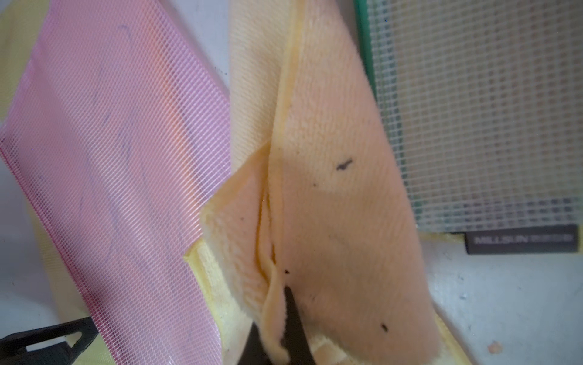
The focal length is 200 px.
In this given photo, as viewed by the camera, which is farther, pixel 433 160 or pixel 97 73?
pixel 97 73

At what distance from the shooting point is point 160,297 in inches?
6.74

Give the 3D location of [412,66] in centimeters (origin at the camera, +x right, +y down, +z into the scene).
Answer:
(5.7, -4.8, 9.1)

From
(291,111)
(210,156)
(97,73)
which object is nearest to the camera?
(291,111)

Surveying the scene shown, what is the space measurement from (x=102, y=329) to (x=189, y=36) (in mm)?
268

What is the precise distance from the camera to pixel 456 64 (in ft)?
0.283

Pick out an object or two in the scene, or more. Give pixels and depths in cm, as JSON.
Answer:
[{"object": "cloth", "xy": [331, 189], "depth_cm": 8.3}]

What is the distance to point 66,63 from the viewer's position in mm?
174

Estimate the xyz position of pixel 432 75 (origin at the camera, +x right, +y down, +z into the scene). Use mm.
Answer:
(65, -43, 89)

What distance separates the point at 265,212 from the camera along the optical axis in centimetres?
8.6

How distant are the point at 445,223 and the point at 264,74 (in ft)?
0.348

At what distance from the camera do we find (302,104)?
0.083 metres

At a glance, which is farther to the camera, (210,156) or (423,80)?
(210,156)

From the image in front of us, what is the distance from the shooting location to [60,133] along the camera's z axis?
0.188 metres

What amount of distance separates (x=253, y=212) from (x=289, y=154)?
1.08 inches

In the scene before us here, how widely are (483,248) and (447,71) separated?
0.243 feet

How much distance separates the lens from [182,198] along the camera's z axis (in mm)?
150

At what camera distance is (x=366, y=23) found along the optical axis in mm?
94
